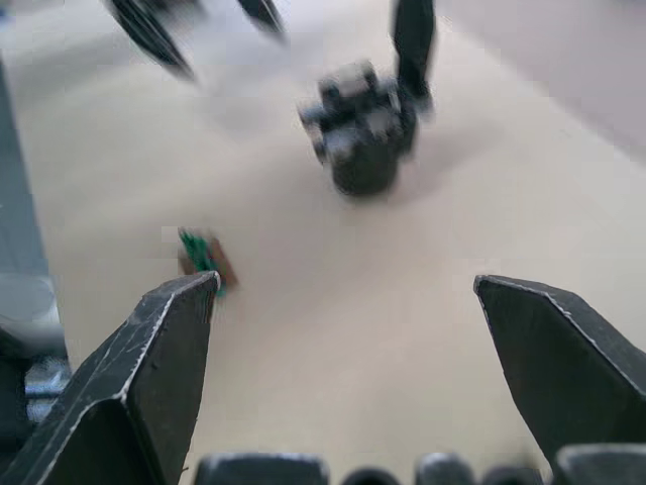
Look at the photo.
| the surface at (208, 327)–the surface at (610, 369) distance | 79 millimeters |
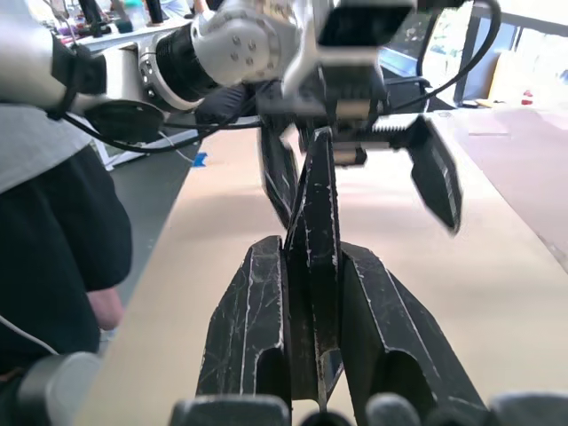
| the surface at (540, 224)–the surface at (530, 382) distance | 188 millimeters |
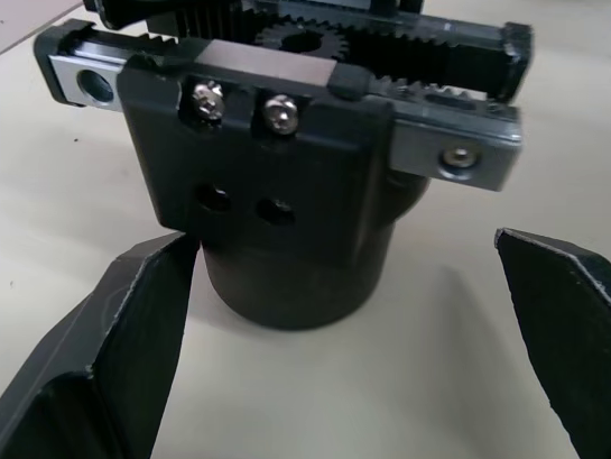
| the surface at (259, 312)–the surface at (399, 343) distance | 34 millimeters |
